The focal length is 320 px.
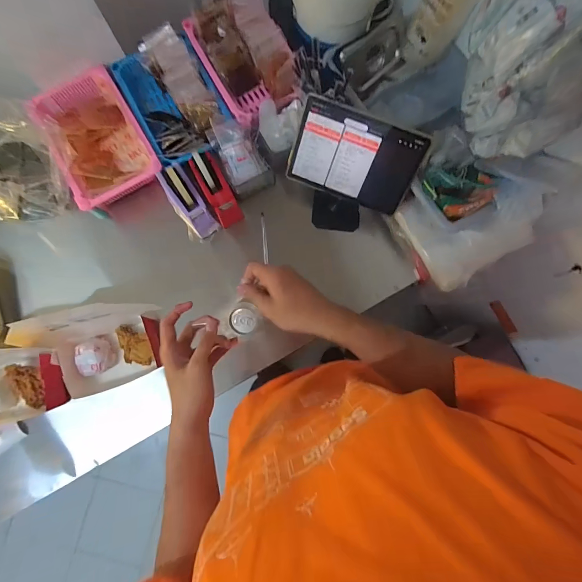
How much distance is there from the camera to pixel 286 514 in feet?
0.790

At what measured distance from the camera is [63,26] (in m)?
0.649

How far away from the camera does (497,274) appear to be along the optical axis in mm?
1002

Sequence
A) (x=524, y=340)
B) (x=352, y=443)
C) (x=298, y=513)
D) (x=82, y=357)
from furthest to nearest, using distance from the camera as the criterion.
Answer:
(x=524, y=340) → (x=82, y=357) → (x=352, y=443) → (x=298, y=513)

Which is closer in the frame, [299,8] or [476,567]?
[476,567]

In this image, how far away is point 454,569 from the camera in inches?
6.29

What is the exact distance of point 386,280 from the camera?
0.866m

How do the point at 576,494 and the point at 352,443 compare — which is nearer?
the point at 576,494

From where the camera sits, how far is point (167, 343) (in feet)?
1.298

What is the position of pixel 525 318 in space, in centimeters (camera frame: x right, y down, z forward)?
(74.5, 8.8, 100.2)

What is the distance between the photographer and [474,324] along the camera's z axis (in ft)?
3.955

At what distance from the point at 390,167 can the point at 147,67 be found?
648mm

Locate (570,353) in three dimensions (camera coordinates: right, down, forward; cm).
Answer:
(80.8, 17.9, 91.3)

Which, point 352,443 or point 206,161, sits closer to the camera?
point 352,443

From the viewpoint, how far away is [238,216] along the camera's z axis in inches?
28.96

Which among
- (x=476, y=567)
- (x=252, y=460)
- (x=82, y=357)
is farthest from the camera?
(x=82, y=357)

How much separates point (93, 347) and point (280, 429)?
50.0 cm

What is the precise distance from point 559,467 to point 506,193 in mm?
614

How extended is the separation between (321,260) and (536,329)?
2.325 feet

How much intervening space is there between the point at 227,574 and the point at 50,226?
3.288ft

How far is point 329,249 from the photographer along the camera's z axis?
2.973ft

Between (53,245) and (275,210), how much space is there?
0.642m

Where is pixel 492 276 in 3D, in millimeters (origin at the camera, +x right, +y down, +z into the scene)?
(653, -47, 1023)
